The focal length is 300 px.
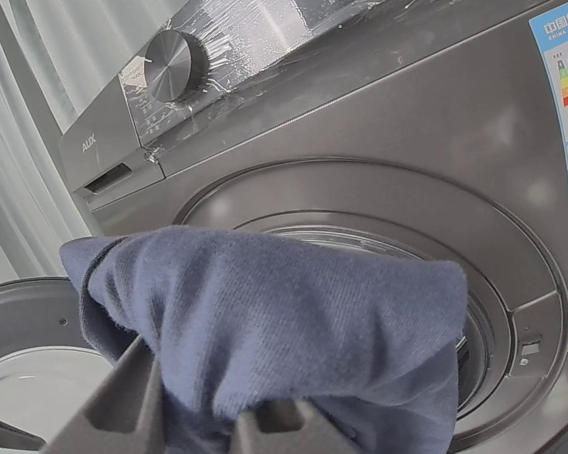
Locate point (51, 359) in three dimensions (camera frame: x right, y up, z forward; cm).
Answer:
(-26.8, -18.3, 28.5)

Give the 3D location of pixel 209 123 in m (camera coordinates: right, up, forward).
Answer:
(-0.058, 0.083, 0.224)

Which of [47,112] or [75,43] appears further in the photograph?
[47,112]

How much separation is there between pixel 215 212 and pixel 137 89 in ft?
0.476

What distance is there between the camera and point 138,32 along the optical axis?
29.34 inches

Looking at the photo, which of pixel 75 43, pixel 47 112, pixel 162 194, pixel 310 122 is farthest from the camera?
pixel 47 112

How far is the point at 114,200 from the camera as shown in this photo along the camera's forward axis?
0.342 metres

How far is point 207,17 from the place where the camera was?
17.9 cm

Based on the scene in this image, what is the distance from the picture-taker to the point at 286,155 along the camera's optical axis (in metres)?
0.220

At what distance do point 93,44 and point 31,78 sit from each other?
1.542ft

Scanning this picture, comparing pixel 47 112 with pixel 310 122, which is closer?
pixel 310 122

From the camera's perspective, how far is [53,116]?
983 mm

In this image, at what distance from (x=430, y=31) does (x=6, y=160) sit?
221.4 cm

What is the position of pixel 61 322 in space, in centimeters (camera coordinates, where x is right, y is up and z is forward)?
(-25.8, -13.2, 29.3)

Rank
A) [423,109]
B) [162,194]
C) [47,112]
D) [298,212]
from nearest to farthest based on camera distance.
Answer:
[423,109] → [298,212] → [162,194] → [47,112]

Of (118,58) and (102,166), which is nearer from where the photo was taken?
(102,166)

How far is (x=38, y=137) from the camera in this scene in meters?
0.983

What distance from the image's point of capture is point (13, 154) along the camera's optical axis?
1.184 metres

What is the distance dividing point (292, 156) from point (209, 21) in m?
0.120

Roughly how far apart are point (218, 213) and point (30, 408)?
344 millimetres

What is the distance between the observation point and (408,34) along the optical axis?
14.7 centimetres

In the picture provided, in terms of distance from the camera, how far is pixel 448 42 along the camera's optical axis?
0.143 meters

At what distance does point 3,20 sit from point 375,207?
1.768 meters
